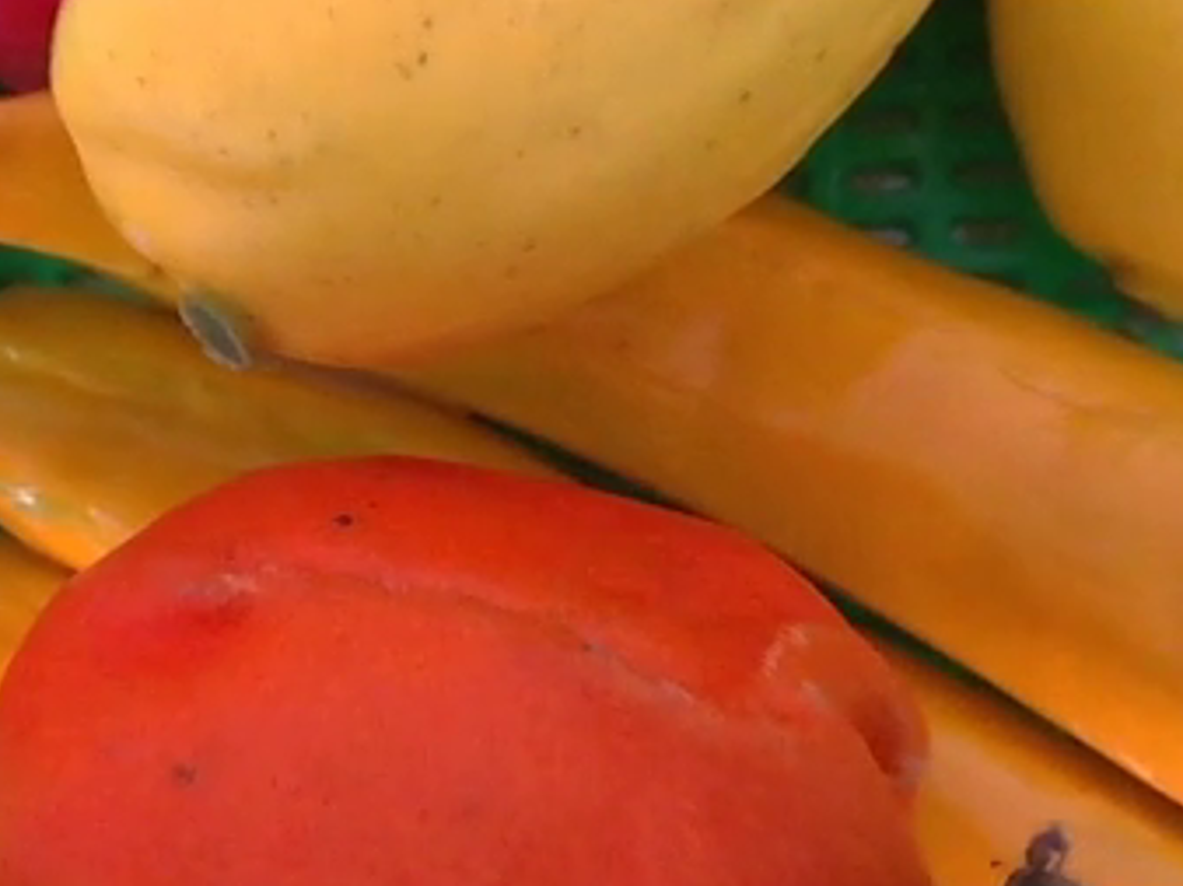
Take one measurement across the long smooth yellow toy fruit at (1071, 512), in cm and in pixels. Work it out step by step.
Real size: about 3.2 cm
Endpoints: (980, 673), (1161, 357)
Size in pixels = sqrt((1161 - 980)^2 + (673 - 357)^2) = 364 px
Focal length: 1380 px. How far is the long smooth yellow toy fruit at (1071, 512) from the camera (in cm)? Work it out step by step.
Distance from the camera = focal length * real size / size in pixels = 1380 * 3.2 / 364 = 12.1 cm
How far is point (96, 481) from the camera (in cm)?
13.0
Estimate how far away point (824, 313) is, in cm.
12.8
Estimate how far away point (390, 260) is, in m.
0.10
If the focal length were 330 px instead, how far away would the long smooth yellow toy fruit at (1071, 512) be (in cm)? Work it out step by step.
Distance from the camera = focal length * real size / size in pixels = 330 * 3.2 / 364 = 2.9 cm
